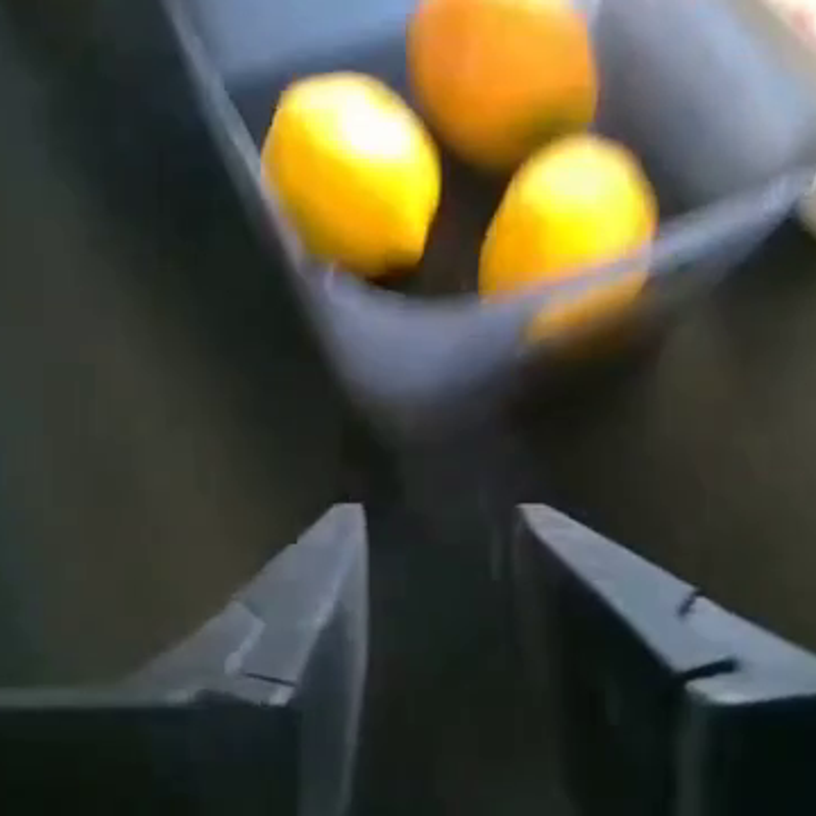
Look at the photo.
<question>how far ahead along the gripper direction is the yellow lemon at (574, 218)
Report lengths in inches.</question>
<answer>4.6</answer>
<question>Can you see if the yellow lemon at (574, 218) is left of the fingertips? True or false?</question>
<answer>False.</answer>
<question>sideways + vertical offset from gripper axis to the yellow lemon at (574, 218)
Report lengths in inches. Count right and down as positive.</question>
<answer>1.7, -1.3</answer>
